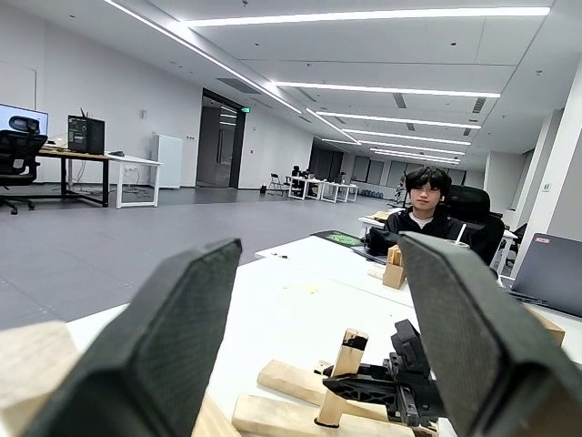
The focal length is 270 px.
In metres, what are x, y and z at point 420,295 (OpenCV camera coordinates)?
(0.034, 0.019, 0.082)

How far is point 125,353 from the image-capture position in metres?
0.05

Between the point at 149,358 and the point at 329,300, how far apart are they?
63.7 cm

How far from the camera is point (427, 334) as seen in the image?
0.257ft

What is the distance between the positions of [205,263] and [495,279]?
71mm

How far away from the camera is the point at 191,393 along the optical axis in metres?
0.07

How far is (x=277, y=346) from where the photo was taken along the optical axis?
1.519 ft

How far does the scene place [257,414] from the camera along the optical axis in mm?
308

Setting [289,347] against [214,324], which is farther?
[289,347]

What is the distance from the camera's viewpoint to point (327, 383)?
0.30m

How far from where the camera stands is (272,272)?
759 millimetres

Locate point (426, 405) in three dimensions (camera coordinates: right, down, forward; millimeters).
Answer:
(116, 167, 267)

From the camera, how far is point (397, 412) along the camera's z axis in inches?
11.13

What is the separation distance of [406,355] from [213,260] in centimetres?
26.3

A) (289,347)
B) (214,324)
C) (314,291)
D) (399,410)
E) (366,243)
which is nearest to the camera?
(214,324)

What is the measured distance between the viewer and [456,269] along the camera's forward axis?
6.6 centimetres

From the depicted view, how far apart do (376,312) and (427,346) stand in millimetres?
611

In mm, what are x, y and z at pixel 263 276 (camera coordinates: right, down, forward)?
(-113, 115, 728)

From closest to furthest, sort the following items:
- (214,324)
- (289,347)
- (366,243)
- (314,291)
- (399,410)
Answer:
(214,324) → (399,410) → (289,347) → (314,291) → (366,243)

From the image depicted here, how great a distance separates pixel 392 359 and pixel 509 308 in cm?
27.3

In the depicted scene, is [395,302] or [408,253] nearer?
[408,253]

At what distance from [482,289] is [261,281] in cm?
66.2
